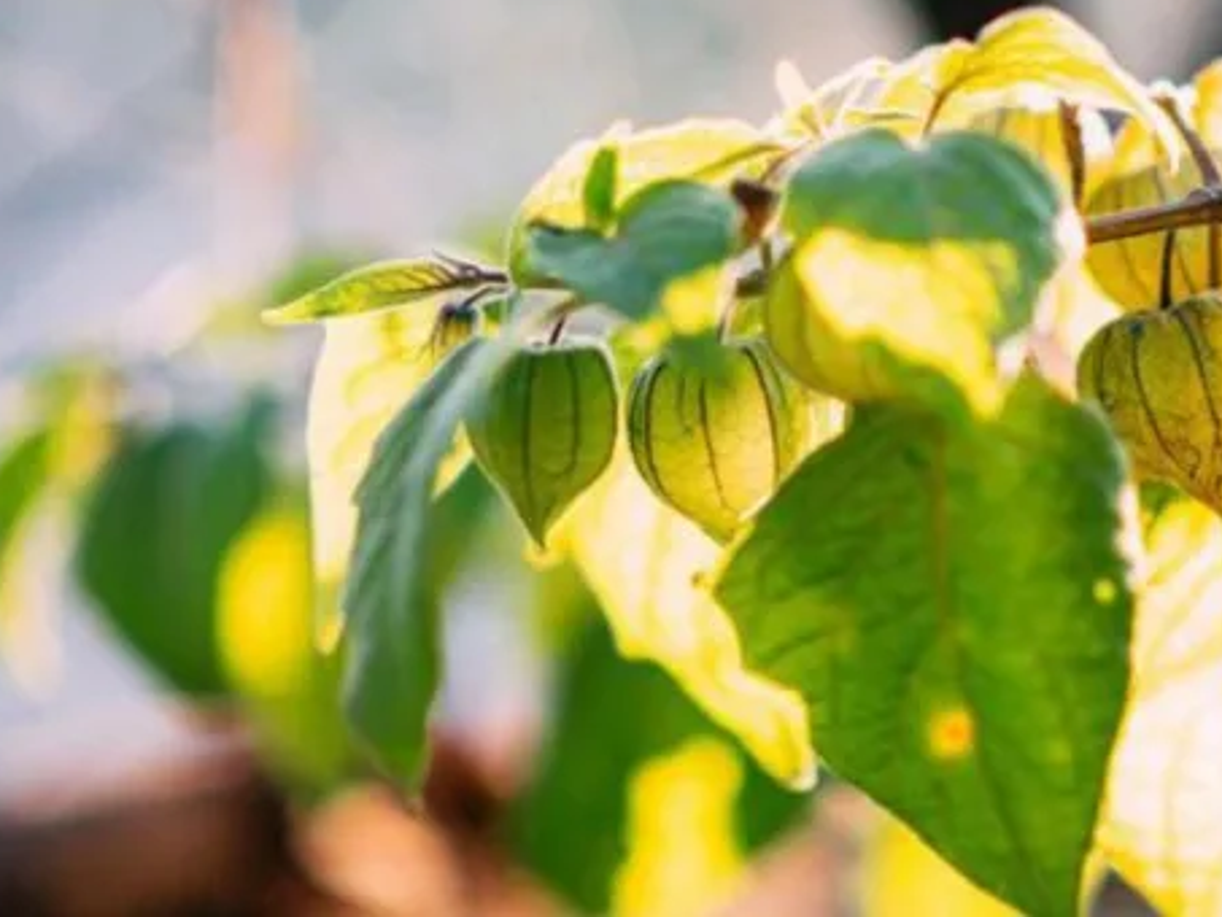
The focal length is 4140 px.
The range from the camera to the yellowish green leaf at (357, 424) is 68 cm.
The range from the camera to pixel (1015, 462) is 58 cm.
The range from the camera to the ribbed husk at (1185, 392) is 63 cm.
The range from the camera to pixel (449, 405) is 58 cm.
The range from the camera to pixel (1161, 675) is 68 cm.
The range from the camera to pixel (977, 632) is 58 cm.
